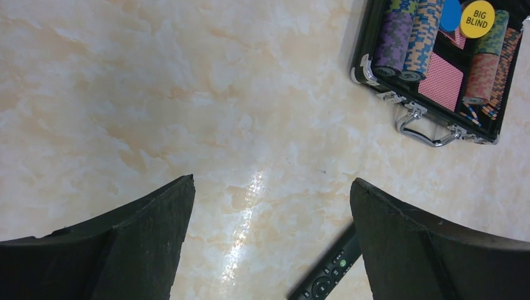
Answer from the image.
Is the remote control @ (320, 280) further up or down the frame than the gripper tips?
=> down
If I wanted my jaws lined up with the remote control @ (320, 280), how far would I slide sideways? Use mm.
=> right: 62
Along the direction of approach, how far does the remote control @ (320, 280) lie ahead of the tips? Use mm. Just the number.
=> 7
